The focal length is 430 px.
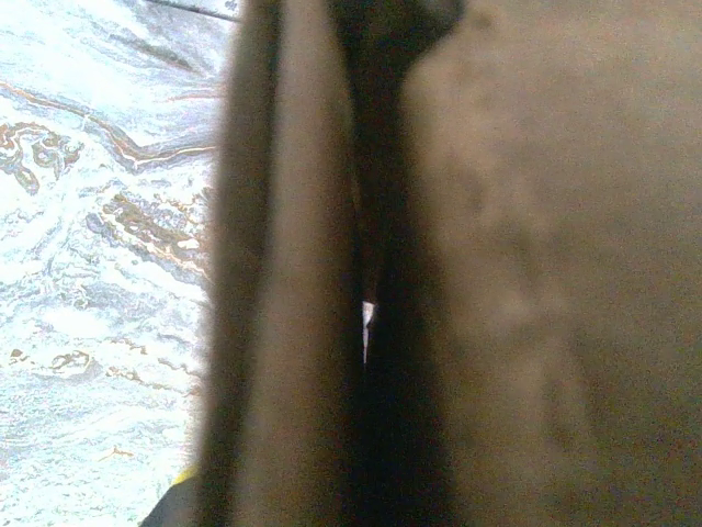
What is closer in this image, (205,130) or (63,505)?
(63,505)

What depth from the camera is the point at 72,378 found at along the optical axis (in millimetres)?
283

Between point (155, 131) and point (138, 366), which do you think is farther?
point (155, 131)

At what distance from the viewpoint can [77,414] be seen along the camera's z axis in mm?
282

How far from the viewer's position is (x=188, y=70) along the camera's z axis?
36.3 centimetres

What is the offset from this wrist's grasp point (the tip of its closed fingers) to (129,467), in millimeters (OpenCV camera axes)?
(-158, 105, 202)

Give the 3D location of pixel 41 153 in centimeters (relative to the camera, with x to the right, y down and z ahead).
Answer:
(-21.6, -7.6, 29.2)

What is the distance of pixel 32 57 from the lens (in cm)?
29.7

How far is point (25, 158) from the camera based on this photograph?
0.286 meters

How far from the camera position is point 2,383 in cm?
26.2

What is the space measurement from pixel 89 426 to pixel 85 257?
0.114 meters

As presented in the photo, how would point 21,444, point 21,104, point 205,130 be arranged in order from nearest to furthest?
point 21,444, point 21,104, point 205,130

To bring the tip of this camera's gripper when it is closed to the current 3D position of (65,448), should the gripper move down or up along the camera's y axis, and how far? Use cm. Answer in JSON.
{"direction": "down", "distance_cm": 8.4}

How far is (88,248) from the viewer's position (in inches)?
11.80

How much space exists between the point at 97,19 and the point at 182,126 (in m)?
0.096

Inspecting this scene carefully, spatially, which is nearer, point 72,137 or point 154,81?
point 72,137

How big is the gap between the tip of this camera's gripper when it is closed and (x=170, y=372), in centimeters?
27.0

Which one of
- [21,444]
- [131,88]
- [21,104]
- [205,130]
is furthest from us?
[205,130]

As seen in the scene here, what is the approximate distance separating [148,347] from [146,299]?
0.035 metres

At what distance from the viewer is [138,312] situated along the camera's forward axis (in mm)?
313

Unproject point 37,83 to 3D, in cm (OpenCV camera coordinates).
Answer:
(-22.2, -12.5, 29.6)

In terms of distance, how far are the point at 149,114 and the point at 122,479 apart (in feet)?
0.884

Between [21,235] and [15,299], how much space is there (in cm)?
4.2

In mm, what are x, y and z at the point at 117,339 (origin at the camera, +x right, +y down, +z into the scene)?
(-169, 53, 302)

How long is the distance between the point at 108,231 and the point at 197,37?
189mm

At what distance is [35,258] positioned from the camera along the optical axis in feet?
0.922
